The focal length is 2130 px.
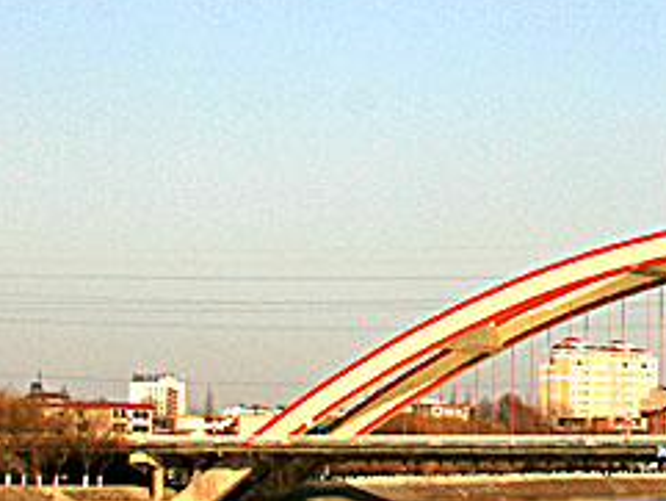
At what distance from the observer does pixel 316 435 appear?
7283 cm

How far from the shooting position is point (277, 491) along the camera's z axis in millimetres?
76228

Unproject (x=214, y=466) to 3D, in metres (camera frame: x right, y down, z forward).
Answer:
(-3.95, 7.26, 72.72)

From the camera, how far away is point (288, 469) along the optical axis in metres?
75.3

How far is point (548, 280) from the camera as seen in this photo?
2777 inches

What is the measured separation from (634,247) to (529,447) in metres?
9.74

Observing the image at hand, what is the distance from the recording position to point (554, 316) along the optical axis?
7142 centimetres

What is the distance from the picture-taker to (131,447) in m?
73.6

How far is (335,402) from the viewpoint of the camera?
239 ft

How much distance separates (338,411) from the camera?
72.9 meters

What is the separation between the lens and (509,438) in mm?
65288

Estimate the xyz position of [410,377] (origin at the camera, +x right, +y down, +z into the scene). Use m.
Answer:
(2.69, 4.41, 73.94)

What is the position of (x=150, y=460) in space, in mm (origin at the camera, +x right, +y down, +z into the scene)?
(-6162, 7169, 73979)
